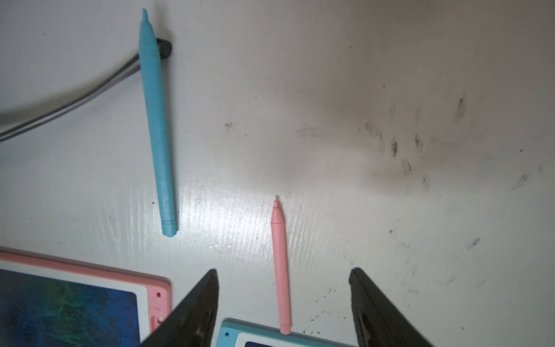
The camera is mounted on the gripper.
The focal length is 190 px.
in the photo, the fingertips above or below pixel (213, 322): above
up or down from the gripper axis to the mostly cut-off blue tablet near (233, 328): down
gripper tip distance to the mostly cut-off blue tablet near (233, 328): 0.104 m
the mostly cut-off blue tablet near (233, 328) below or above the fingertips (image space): below
